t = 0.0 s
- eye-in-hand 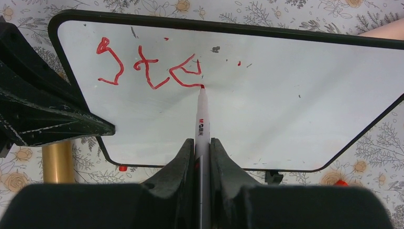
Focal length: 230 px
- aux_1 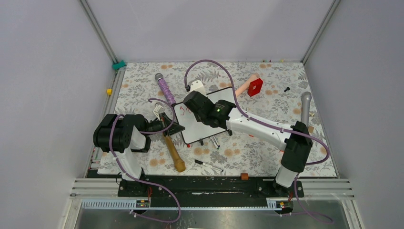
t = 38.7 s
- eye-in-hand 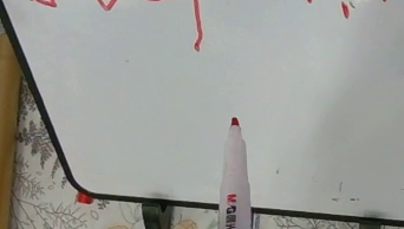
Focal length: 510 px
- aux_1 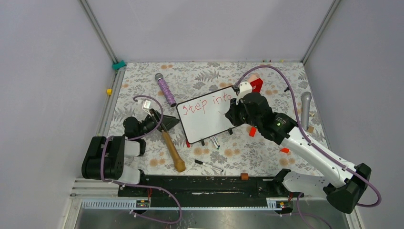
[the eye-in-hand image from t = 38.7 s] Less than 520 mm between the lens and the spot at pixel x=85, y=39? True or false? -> True
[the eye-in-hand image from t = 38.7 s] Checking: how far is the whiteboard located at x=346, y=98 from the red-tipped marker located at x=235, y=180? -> 140 mm
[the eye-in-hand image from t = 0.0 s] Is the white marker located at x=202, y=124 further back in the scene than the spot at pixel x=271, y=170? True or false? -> False
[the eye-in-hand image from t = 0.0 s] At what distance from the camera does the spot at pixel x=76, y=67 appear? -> 176 mm
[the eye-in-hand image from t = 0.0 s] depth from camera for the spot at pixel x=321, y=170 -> 355 mm
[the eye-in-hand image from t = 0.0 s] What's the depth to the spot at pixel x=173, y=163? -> 101 mm
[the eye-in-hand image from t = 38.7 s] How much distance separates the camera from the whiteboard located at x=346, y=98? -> 280 mm
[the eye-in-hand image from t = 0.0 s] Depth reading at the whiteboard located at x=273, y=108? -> 218 mm
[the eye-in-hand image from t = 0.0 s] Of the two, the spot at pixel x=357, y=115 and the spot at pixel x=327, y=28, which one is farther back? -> The spot at pixel x=327, y=28
